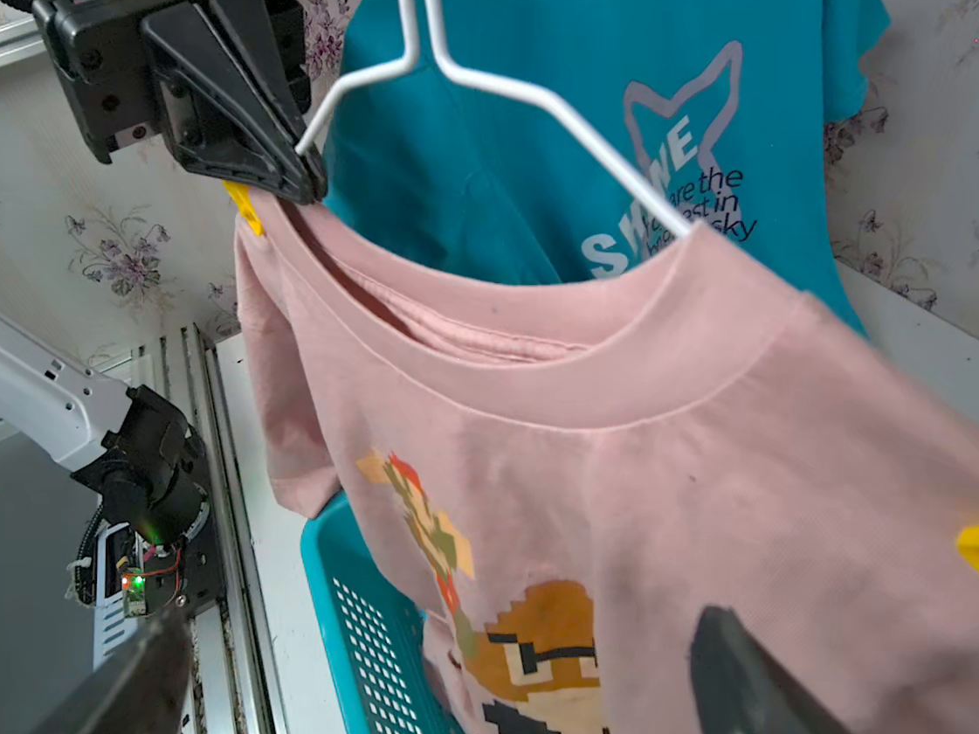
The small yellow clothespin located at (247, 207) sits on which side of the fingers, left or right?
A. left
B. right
A
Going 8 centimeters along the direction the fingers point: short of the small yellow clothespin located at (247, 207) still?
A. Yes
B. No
A
